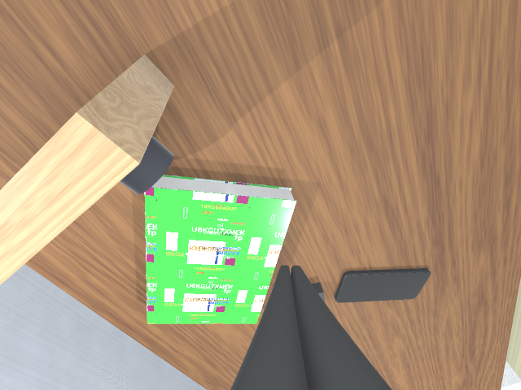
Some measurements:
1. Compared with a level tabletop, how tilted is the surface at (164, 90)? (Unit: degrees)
90
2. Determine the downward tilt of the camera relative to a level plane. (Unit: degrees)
55
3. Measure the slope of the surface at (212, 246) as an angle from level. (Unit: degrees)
0
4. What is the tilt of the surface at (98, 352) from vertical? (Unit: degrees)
0
